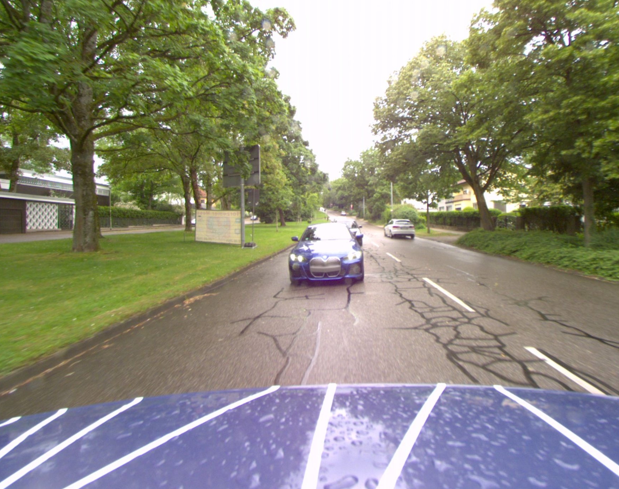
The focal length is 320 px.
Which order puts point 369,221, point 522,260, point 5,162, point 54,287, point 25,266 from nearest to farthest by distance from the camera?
point 54,287 → point 25,266 → point 522,260 → point 5,162 → point 369,221

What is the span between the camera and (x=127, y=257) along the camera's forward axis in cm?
1216

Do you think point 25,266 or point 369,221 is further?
point 369,221

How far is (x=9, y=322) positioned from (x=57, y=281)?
285 cm

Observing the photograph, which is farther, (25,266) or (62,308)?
(25,266)

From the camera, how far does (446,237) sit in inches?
939

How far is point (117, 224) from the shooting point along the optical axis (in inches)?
1647

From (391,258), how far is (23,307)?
10672 mm

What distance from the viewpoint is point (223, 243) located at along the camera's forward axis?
17.5m

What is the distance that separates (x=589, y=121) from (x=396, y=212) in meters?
28.5

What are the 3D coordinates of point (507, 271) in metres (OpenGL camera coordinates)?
(6.21, -0.82, -9.69)

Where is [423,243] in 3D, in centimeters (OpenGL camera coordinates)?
(710, 6, -1953)

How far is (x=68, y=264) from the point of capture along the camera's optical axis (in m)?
10.4

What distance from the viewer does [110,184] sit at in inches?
933

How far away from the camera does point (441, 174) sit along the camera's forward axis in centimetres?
2046

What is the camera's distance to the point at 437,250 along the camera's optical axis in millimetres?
15687

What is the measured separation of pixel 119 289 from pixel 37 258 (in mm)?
5910

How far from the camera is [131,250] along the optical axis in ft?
47.1

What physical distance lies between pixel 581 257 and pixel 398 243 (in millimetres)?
11069

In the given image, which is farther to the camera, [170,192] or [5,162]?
[170,192]

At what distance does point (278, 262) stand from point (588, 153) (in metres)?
11.1

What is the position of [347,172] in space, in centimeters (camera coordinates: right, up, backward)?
(703, 1294, -5656)

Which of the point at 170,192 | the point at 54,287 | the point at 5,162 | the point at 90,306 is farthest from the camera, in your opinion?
the point at 170,192
